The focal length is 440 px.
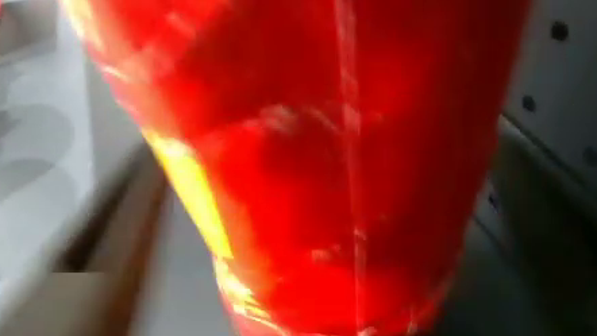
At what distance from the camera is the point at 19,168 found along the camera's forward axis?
9.54 inches

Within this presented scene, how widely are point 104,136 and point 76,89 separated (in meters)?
0.055

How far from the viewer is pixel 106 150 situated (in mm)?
245

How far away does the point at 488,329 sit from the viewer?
0.512 feet

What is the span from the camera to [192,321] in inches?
6.95

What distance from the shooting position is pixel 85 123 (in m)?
0.262

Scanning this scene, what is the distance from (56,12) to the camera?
13.87 inches

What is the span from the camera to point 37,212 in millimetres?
221

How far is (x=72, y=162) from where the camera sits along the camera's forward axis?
24.2cm

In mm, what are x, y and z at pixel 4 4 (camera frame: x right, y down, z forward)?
(-249, -139, 371)

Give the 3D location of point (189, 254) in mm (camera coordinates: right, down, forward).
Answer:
(-48, 38, 197)

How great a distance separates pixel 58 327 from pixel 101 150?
19.4cm
